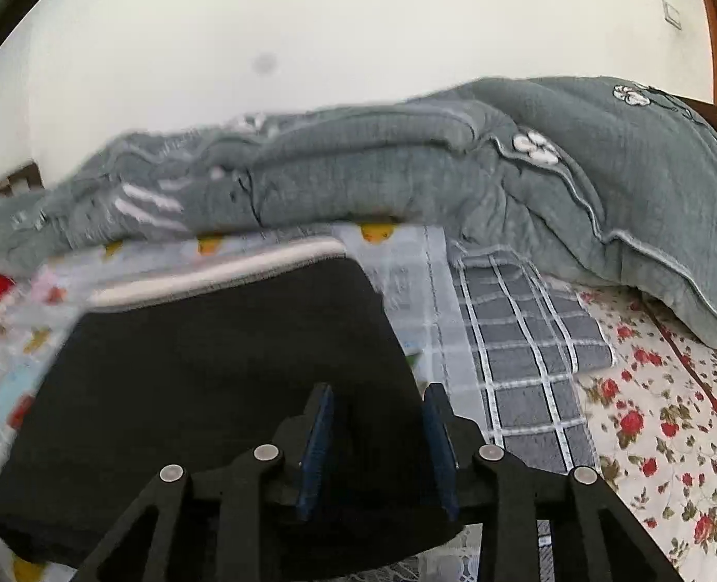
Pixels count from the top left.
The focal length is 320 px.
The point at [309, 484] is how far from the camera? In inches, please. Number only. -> 2.8
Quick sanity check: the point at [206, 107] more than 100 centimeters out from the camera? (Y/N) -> N
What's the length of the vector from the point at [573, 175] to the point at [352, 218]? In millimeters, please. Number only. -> 286
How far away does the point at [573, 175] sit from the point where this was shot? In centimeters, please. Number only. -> 30.6
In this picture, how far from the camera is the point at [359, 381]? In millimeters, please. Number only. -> 147
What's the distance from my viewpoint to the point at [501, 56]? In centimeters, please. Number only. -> 49.3
